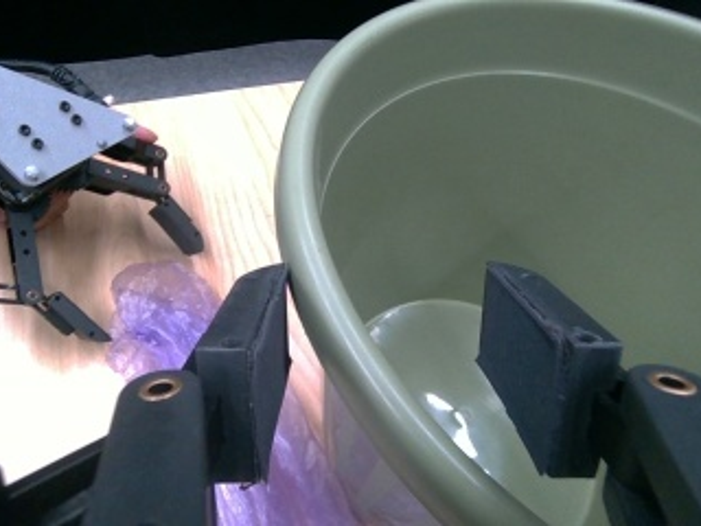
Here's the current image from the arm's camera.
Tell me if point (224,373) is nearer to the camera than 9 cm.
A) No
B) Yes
B)
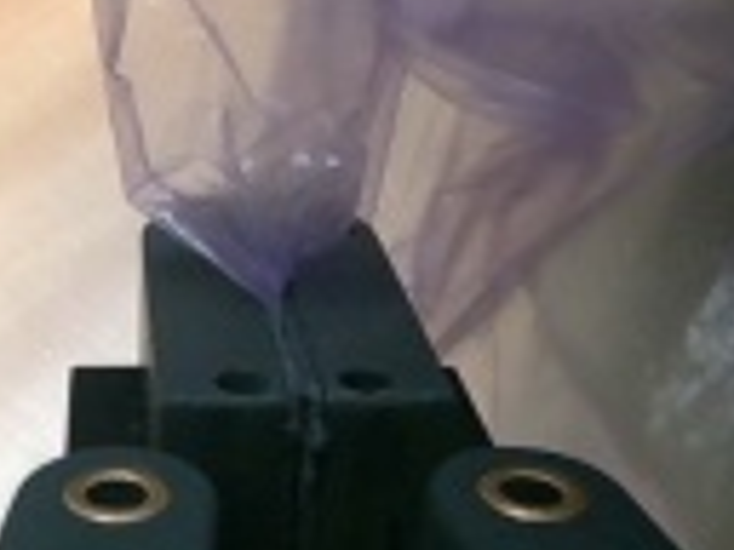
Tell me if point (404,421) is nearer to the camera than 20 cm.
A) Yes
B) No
A)
